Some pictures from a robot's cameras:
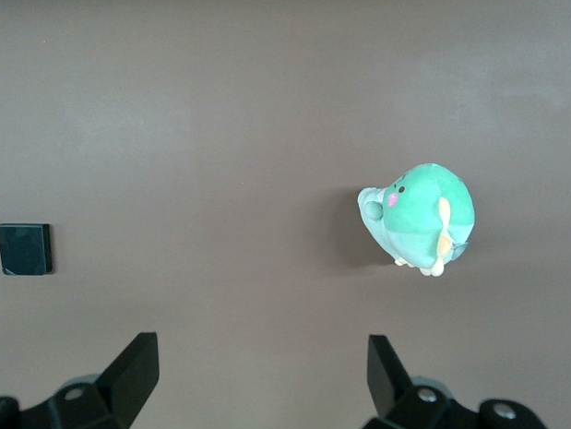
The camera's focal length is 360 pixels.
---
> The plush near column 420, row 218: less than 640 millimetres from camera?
Yep.
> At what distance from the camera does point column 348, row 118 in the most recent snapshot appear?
Approximately 554 millimetres.
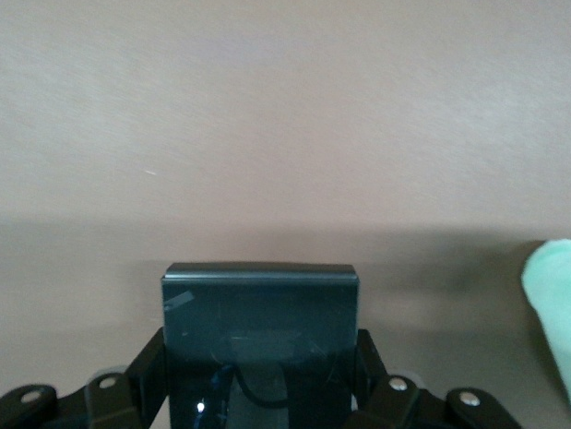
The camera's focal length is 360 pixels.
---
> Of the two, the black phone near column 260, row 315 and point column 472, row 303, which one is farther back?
Point column 472, row 303 is farther.
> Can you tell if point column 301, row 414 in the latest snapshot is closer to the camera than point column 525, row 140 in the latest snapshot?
Yep.
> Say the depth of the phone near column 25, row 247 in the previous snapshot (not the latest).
578 millimetres, roughly.
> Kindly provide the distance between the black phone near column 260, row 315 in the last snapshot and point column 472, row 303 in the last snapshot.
roughly 112 millimetres
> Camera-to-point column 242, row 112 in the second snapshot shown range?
I'd estimate 161 millimetres.
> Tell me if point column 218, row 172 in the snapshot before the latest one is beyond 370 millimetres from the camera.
Yep.
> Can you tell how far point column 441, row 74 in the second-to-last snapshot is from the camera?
Maybe 542 millimetres.
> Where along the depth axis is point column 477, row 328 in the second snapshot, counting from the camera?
Depth: 177 millimetres.
